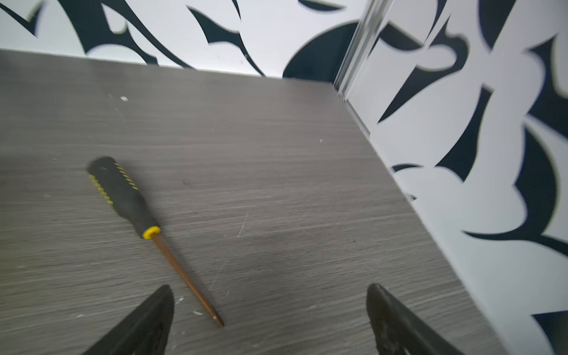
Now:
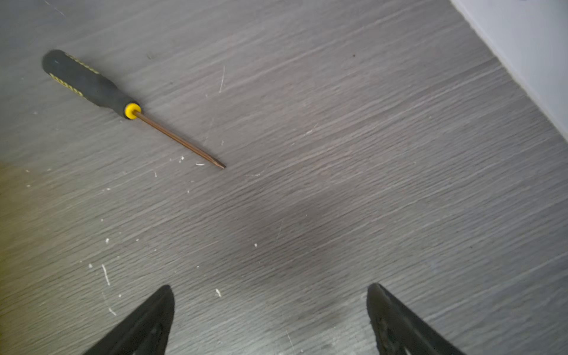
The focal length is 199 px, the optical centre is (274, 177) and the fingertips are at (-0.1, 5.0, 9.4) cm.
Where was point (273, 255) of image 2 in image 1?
out of view
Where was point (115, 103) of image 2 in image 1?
[139, 222]
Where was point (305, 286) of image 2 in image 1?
out of view
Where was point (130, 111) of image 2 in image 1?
[149, 233]
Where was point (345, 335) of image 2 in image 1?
out of view
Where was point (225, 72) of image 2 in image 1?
[247, 219]
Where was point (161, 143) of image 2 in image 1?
[165, 274]
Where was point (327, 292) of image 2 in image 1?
out of view
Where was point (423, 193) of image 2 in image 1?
out of view
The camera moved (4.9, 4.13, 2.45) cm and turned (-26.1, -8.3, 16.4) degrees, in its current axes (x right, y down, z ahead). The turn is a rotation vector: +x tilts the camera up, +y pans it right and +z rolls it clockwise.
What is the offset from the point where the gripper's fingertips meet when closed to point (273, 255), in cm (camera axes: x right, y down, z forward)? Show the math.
In image 1: out of view, so can't triangulate
Depth ≈ 15.2 cm
Right of the camera ≈ -0.1 cm
Down from the camera ≈ 5.5 cm
From the fingertips = (right, down, depth) - fingertips = (-0.1, 5.5, 15.2) - (-0.1, 5.0, 9.4) = (0.0, 0.5, 5.8) cm
Is that point where the fingertips would close? no
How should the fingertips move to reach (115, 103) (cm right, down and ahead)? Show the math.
In image 1: (139, 222)
Lens distortion: small
Corrected for the turn = (139, 222) rotated by (26.1, 8.3, -16.4) degrees = (185, 160)
Disparity in x = 185 - 115 = 70 px
Pixels from centre = 185 - 274 = -89 px
Depth = (focal length × move right - pixels from centre × move ahead) / disparity = (199 × 4.9 - (-89) × 2.45) / 70 = (975.1 - (-218.05)) / 70 = 1193.15 / 70 = 17.0 cm
Right of the camera ≈ -13.6 cm
Down from the camera ≈ -6.0 cm
From the fingertips = (right, down, depth) - fingertips = (-13.6, -6.0, 17.0) - (-0.1, 5.0, 9.4) = (-13.5, -11.0, 7.6) cm
Is that point where the fingertips would close? no
